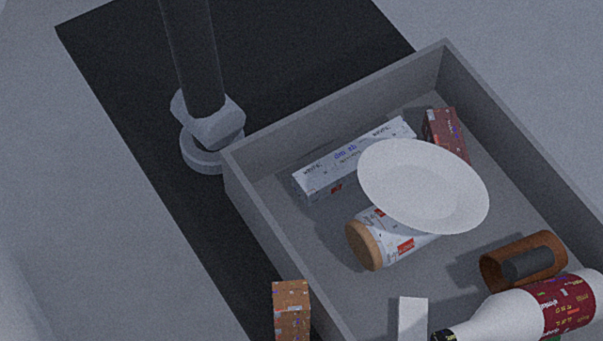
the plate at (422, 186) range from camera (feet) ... 4.1
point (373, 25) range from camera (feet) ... 5.0
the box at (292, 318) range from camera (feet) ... 3.5
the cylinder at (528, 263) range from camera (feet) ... 3.7
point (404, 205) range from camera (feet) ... 3.9
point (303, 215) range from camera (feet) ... 4.3
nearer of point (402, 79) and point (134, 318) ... point (402, 79)
